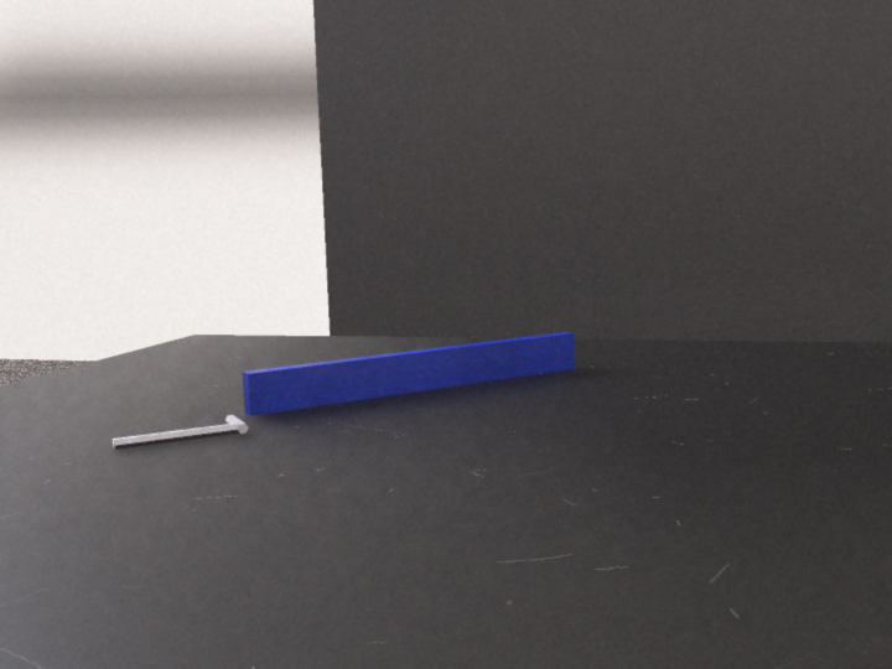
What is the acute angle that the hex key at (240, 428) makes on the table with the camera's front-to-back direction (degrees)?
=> 64 degrees
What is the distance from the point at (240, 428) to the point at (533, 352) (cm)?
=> 21 cm
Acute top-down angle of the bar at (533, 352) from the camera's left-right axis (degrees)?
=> 31 degrees
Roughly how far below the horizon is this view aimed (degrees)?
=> 8 degrees
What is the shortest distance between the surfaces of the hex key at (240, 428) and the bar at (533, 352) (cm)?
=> 2 cm
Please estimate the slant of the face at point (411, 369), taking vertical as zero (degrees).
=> 0 degrees
